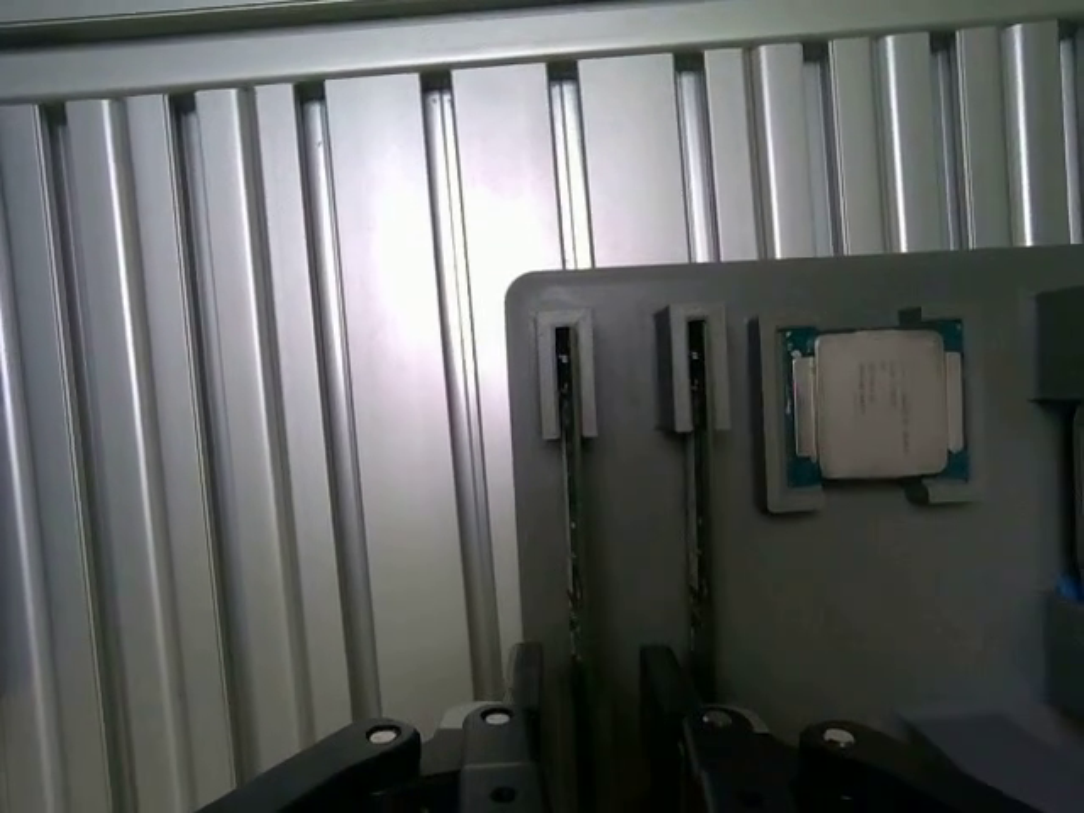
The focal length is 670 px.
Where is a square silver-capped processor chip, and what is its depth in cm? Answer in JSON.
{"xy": [883, 390], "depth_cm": 18.9}
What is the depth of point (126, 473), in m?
0.21
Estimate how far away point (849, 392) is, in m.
0.19
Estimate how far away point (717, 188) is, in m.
0.21
